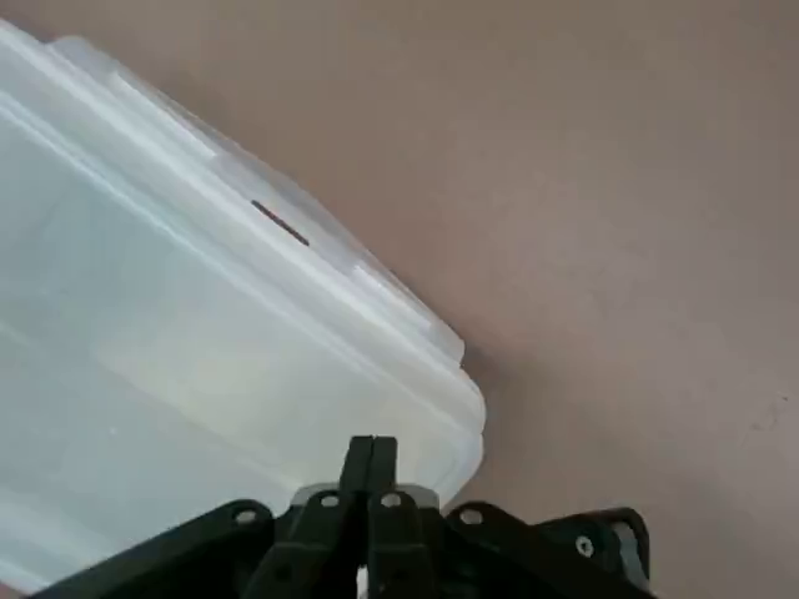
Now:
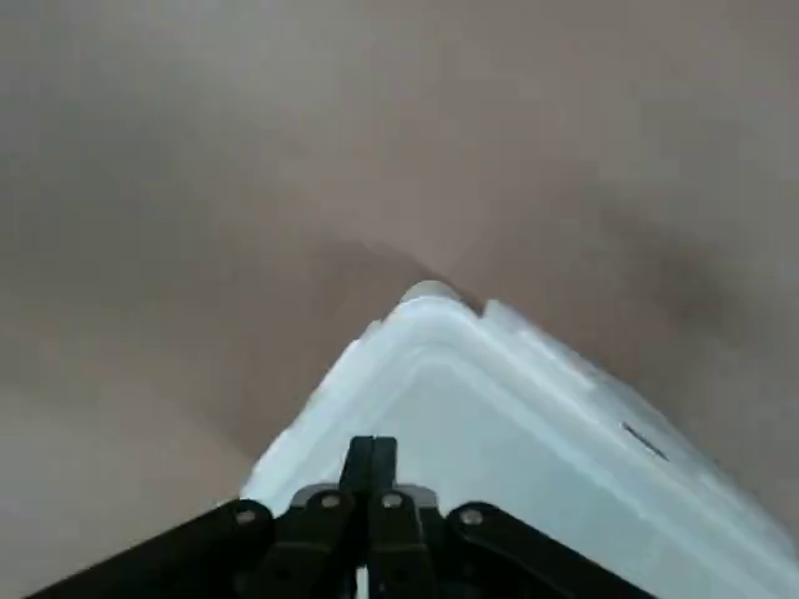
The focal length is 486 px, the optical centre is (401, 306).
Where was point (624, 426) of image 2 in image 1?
[254, 203]
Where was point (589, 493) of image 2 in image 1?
[168, 256]
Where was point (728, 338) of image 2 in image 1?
[475, 185]
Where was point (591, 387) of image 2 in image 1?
[214, 155]
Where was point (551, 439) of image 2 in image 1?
[107, 183]
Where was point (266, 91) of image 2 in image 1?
out of view
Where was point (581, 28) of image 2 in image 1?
out of view
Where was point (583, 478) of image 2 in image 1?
[157, 236]
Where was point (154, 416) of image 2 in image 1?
out of view
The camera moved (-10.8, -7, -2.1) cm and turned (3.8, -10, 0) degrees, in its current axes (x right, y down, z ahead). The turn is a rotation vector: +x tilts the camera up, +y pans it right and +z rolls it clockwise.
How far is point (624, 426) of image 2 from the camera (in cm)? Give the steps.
In image 1: (254, 203)
Lens distortion: small
With the camera's turn undone = (254, 203) rotated by (-3.8, 10, 0) degrees = (344, 239)
Shift in x = 344 − 624 = -280 px
Pixels from centre = 344 − 401 = -57 px
Depth = (focal length × move right − pixels from centre × move ahead) / shift = (486 × (-10.8) − (-57) × (-2.1)) / (-280) = (-5248.8 − 119.7) / (-280) = -5368.5 / (-280) = 19.2 cm
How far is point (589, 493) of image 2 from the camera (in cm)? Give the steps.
In image 1: (168, 256)
Lens distortion: small
With the camera's turn undone = (168, 256) rotated by (-3.8, 10, 0) degrees = (266, 291)
Shift in x = 266 − 589 = -323 px
Pixels from centre = 266 − 401 = -135 px
Depth = (focal length × move right − pixels from centre × move ahead) / shift = (486 × (-10.8) − (-135) × (-2.1)) / (-323) = (-5248.8 − 283.5) / (-323) = -5532.3 / (-323) = 17.1 cm
